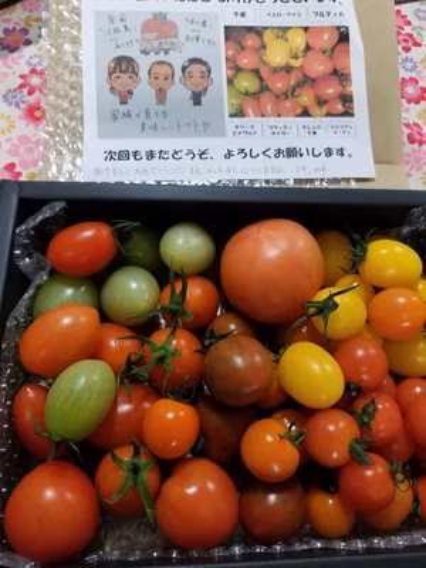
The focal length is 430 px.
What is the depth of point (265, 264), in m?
0.21
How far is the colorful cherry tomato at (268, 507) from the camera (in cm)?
22.3
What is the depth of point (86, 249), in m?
0.23
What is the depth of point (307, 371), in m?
0.24
